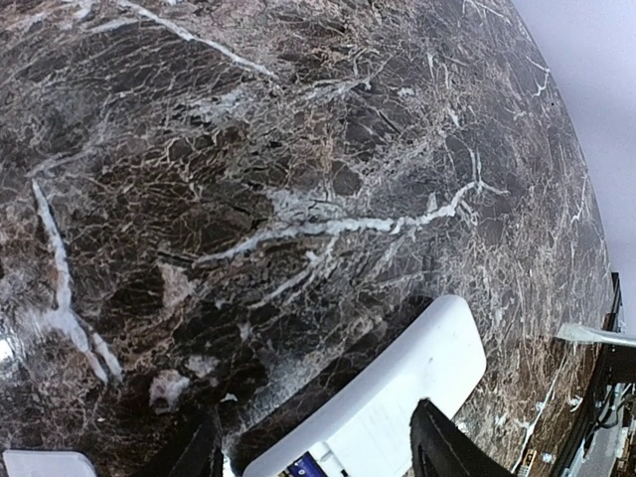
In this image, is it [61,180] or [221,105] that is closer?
[61,180]

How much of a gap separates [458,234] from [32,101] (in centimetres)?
21.8

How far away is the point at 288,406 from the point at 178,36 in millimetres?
157

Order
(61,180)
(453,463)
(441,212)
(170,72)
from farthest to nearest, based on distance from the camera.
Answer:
(441,212), (170,72), (61,180), (453,463)

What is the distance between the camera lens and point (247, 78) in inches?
5.22

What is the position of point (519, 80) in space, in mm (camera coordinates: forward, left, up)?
(299, -231, 175)

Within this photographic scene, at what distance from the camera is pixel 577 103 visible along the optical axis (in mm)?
404

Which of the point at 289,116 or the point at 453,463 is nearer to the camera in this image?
the point at 453,463

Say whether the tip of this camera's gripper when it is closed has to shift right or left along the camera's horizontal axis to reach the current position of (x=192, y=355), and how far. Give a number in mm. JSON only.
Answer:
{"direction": "left", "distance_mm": 42}

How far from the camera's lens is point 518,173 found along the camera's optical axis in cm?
24.9

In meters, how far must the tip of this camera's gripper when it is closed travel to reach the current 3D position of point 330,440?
0.025

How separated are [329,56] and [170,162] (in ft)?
0.330

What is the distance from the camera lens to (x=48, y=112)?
9.0 centimetres

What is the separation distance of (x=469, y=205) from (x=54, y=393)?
230 mm

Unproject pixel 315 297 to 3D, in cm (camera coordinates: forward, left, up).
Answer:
(13.5, -0.2, -2.3)

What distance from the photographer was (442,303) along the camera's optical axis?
5.96 inches

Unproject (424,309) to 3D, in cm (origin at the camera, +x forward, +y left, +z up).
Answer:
(16.5, -5.9, -3.6)

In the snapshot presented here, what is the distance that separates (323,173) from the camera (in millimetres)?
145

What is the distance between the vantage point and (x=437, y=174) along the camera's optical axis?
186mm

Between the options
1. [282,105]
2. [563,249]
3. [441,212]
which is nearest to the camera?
[282,105]

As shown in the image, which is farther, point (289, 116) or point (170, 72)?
point (289, 116)

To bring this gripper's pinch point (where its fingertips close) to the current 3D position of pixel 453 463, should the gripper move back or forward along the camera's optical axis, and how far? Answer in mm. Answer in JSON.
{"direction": "back", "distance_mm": 29}

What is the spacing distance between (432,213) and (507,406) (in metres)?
0.160

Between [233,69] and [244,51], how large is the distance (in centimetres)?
1.3

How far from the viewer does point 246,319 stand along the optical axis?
119mm

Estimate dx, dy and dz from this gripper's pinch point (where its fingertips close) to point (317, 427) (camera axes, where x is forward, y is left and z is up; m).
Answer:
(0.018, 0.000, -0.014)

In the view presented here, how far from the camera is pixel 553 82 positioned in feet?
1.282
